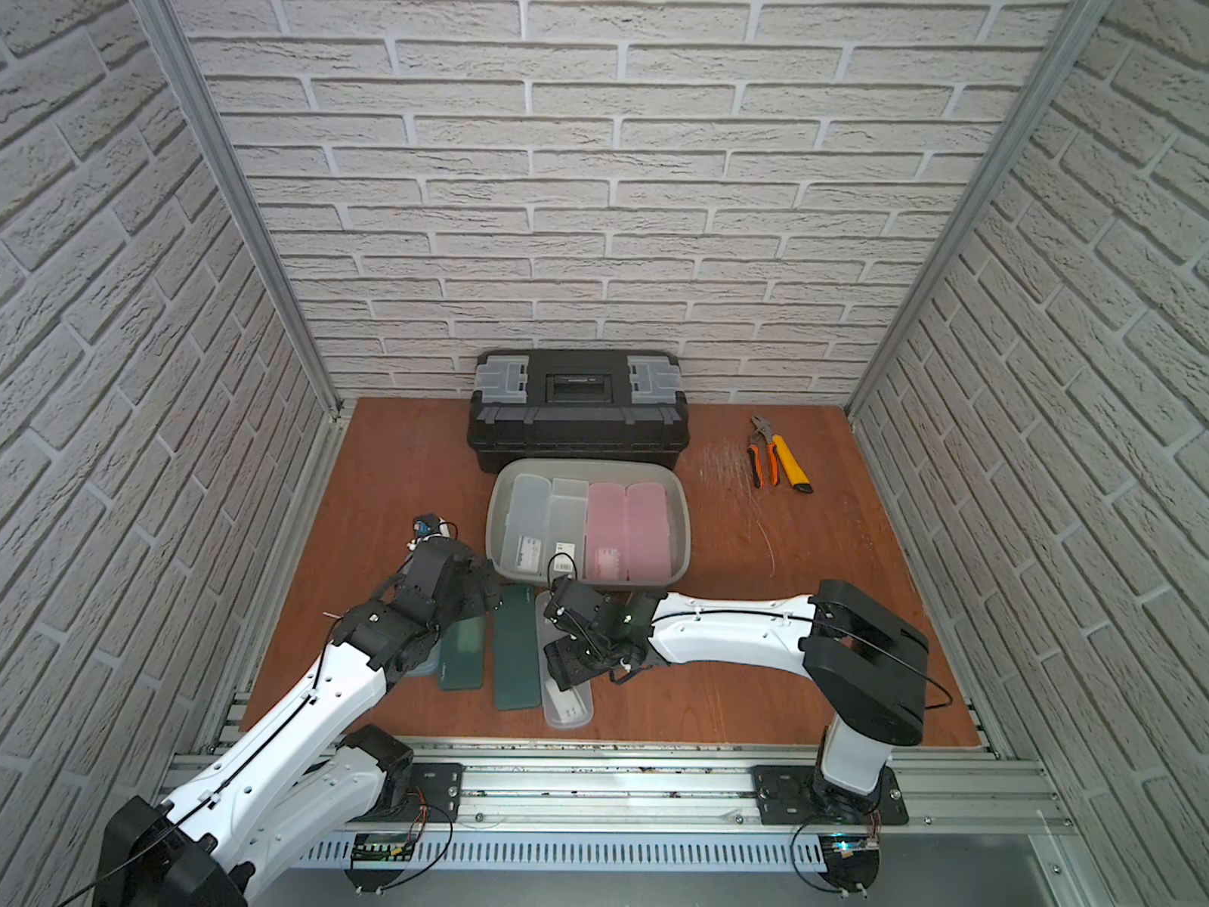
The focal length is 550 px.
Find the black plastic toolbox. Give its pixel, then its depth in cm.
(536, 404), 98.7 cm
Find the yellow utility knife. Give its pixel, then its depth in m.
(799, 481), 1.091 m
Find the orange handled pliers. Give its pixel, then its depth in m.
(764, 431), 1.184 m
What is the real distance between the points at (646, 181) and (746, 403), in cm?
55.7
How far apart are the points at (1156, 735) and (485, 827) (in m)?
0.812
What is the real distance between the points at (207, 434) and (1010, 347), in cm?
123.2
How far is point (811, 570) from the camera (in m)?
0.986
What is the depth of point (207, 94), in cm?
78.9
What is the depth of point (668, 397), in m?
0.999
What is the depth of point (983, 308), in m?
0.890
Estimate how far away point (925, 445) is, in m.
1.031
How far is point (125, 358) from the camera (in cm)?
67.3
